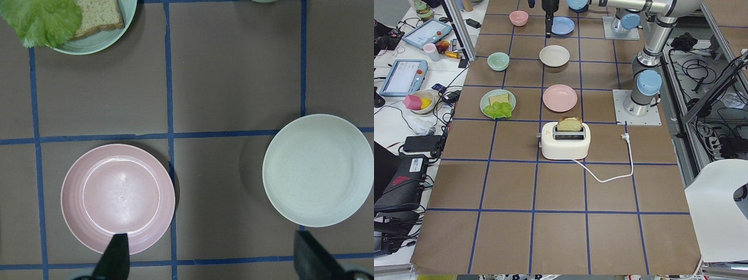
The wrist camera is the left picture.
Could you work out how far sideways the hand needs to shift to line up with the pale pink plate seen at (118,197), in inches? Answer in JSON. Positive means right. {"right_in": -5.7}
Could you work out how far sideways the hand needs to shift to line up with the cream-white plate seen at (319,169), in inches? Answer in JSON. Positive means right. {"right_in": 8.9}
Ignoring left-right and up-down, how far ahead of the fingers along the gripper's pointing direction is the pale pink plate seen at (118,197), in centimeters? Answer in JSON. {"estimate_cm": 33.4}
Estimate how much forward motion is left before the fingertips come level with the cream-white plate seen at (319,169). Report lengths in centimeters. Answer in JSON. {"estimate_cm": 34.1}
